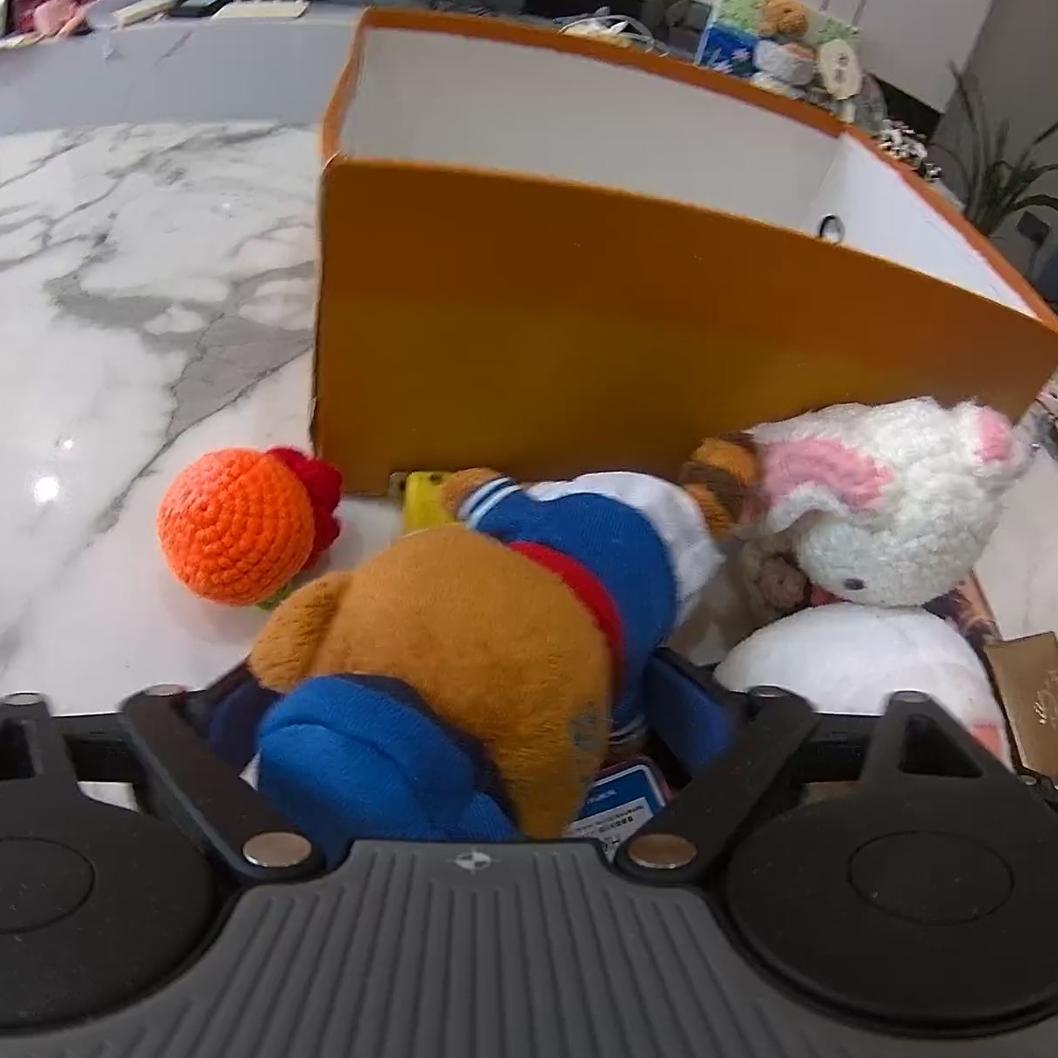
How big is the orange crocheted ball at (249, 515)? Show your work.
Actual span ~ 3.9 cm
Edges: (249, 448), (249, 606)
Apparent span = 606 - 448 = 158 px
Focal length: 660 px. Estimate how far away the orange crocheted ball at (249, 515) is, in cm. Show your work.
Distance = focal length * actual span / apparent span = 660 * 3.9 / 158 = 16.3 cm
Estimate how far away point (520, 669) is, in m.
0.106
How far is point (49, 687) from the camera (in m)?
0.148
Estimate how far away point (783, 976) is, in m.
0.040
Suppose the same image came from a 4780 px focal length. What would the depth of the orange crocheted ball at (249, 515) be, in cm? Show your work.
Distance = focal length * actual span / apparent span = 4780 * 3.9 / 158 = 118.0 cm
